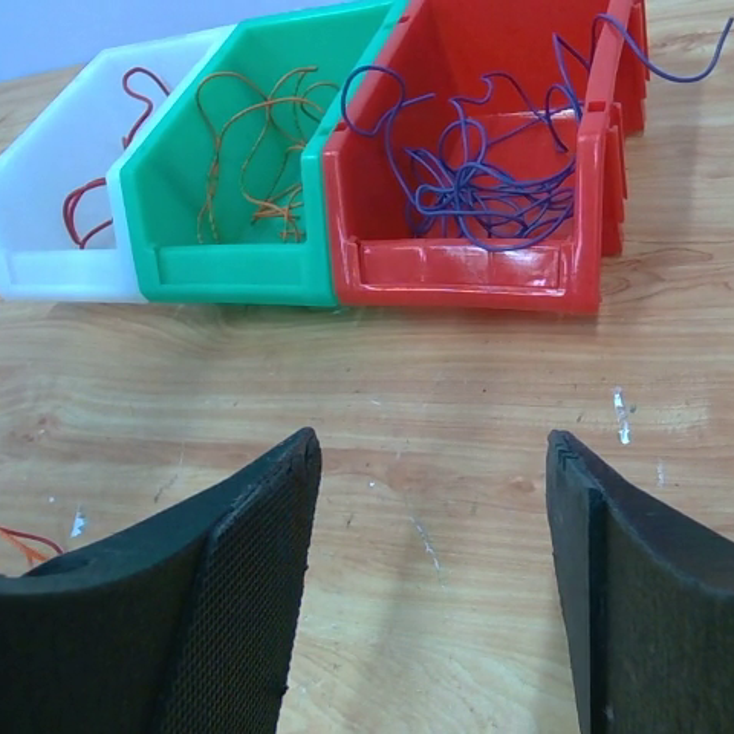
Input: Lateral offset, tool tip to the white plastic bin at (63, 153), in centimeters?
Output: left 24.8 centimeters
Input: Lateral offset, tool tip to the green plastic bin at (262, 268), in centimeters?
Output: left 8.9 centimeters
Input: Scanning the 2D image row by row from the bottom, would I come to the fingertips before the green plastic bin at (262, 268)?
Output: yes
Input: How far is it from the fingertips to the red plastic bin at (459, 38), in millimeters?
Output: approximately 287 millimeters
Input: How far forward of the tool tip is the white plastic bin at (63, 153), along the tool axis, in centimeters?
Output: approximately 28.7 centimeters
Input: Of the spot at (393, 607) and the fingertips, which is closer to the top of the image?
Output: the fingertips
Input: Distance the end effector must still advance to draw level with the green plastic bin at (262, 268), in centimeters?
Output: approximately 15.5 centimeters
